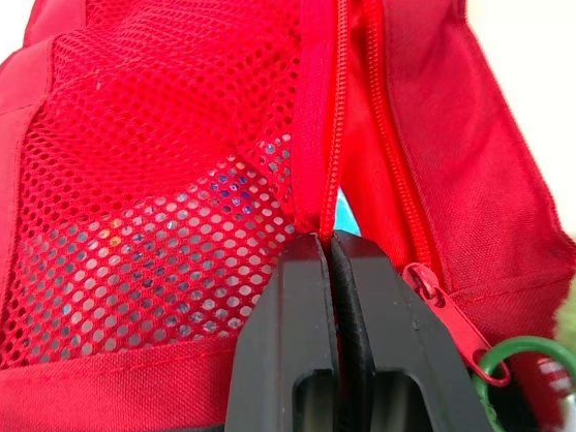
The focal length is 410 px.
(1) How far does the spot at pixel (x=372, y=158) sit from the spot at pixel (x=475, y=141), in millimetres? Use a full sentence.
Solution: The real-world distance between the spot at pixel (x=475, y=141) and the spot at pixel (x=372, y=158) is approximately 30 millimetres.
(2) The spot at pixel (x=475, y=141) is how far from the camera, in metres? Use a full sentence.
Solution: The distance between the lens and the spot at pixel (x=475, y=141) is 0.113 metres.
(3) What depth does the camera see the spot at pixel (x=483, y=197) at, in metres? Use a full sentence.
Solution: The distance between the lens and the spot at pixel (x=483, y=197) is 0.107 metres.
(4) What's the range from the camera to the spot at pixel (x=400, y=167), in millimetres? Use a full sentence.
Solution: Measured from the camera, the spot at pixel (x=400, y=167) is 111 millimetres away.
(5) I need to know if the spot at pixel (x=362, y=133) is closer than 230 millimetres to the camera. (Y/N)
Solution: Y.
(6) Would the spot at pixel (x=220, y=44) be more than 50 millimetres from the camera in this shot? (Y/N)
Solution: Y.
